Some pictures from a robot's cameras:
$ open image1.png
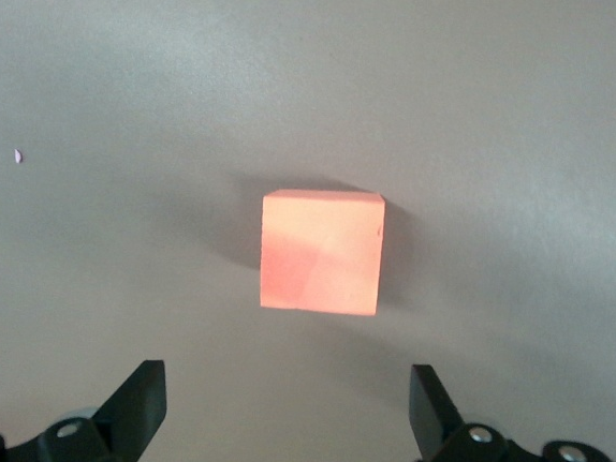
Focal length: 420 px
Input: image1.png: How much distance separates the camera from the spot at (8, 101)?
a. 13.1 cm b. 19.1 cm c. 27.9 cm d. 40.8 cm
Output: c.
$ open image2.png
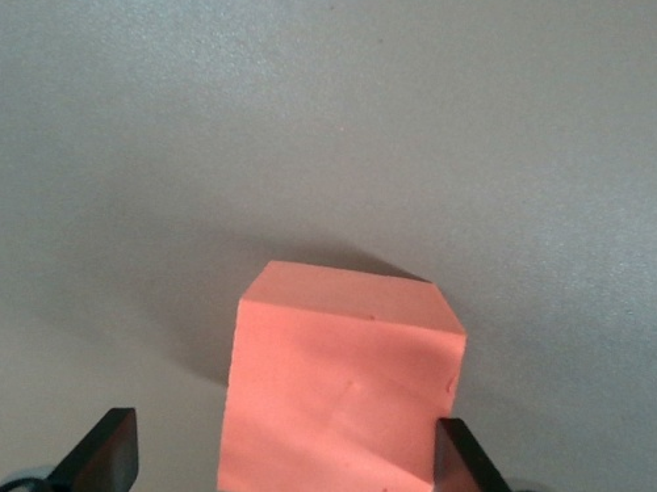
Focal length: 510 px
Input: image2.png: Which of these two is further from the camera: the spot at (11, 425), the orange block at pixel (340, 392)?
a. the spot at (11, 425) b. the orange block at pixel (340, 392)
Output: a.
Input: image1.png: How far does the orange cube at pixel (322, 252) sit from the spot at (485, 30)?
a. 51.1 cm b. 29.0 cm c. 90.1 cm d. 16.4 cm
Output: d.
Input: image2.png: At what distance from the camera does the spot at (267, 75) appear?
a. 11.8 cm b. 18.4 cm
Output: b.
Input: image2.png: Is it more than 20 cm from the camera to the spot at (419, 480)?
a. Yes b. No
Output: b.
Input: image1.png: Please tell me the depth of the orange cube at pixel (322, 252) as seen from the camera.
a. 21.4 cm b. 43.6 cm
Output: a.
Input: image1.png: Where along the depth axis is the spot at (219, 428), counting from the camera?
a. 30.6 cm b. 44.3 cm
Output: a.
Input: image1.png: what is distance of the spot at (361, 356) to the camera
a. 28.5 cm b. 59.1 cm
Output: a.
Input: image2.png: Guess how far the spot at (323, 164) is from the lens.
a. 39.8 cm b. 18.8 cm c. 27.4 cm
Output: b.
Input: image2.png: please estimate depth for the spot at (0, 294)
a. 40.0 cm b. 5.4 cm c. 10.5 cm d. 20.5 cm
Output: d.
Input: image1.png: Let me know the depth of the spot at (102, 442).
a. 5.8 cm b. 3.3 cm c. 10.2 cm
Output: c.
